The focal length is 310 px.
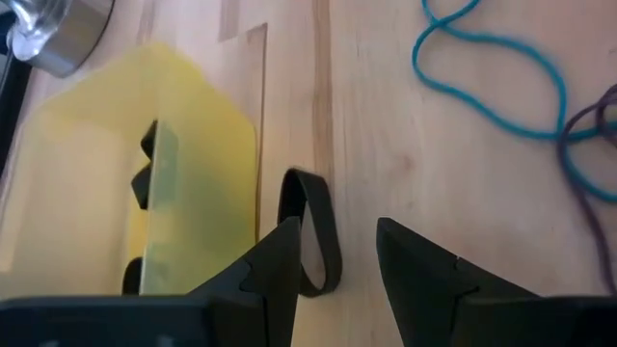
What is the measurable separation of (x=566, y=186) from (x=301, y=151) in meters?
0.111

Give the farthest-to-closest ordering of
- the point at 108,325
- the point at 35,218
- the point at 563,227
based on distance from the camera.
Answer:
1. the point at 35,218
2. the point at 563,227
3. the point at 108,325

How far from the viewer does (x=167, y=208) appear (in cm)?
11.2

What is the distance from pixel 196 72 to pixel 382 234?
10.7 cm

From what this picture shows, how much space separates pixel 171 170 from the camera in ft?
0.382

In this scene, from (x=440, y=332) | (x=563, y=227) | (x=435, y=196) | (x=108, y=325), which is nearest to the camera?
(x=108, y=325)

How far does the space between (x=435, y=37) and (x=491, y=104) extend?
0.043m

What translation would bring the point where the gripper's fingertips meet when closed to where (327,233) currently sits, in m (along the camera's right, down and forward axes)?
(-0.003, 0.006, 0.028)

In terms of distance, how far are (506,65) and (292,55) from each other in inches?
4.34

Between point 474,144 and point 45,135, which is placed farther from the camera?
point 45,135

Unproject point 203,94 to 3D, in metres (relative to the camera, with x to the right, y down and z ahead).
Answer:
(-0.049, -0.037, 0.142)

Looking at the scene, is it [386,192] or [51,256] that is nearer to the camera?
[386,192]

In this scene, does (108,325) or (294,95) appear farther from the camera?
(294,95)

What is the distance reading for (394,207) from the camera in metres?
0.134

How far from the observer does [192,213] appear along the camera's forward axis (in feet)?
0.404

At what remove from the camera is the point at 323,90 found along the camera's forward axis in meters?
0.167

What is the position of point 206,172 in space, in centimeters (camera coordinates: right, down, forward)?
(-4.5, -0.2, 13.5)

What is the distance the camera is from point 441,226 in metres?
0.123

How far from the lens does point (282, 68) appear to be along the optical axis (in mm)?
185

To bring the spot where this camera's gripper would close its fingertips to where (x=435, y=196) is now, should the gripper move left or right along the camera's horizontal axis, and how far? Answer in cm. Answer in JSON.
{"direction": "right", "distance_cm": 4.1}

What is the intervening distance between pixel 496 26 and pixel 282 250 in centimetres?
13.1

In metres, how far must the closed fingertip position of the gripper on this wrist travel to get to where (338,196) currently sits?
0.040

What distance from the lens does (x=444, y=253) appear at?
0.077 m

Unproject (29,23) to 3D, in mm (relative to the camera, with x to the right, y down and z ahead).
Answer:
(-279, -152, 307)

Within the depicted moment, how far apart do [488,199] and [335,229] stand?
6.3 centimetres

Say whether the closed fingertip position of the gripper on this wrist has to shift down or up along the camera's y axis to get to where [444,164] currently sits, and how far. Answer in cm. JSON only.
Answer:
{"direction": "up", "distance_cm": 2.4}

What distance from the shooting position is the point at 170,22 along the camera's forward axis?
0.847 feet
